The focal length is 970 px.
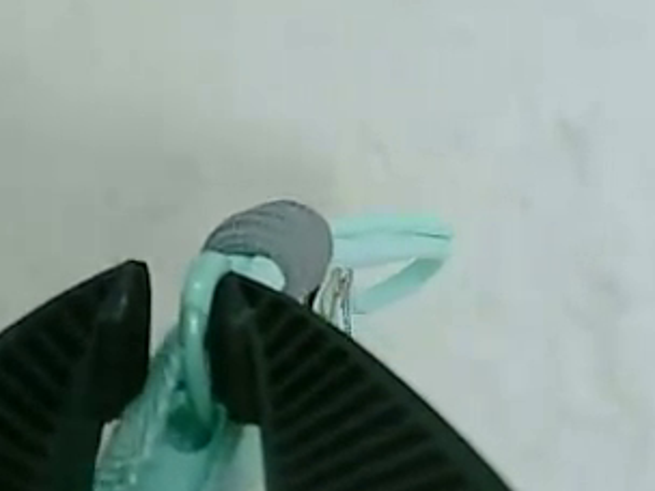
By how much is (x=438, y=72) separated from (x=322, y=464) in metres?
0.22

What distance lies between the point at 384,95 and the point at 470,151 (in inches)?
1.21

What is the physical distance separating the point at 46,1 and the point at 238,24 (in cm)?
6.5

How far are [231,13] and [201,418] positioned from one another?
0.19m

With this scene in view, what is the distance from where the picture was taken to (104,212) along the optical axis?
304mm

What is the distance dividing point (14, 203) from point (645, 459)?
20.4 cm

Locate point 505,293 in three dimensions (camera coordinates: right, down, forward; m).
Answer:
(0.052, 0.014, 0.298)

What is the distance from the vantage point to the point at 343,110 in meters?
0.30

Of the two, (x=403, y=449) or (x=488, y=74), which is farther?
(x=488, y=74)

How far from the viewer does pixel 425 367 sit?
0.982ft

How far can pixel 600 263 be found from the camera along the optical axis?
29.7 cm

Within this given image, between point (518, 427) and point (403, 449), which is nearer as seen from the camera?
point (403, 449)

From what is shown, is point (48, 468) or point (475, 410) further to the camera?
point (475, 410)

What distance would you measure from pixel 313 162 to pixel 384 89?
0.103ft

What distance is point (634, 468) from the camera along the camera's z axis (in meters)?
0.30

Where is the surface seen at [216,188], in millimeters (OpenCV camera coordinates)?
(-35, -18, 302)

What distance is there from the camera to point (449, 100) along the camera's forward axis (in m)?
0.30

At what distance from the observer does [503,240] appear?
0.30 metres

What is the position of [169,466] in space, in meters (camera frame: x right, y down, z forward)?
(-0.022, 0.030, 0.135)

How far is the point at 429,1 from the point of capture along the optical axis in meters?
0.30

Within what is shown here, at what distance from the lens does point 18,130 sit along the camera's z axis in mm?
305
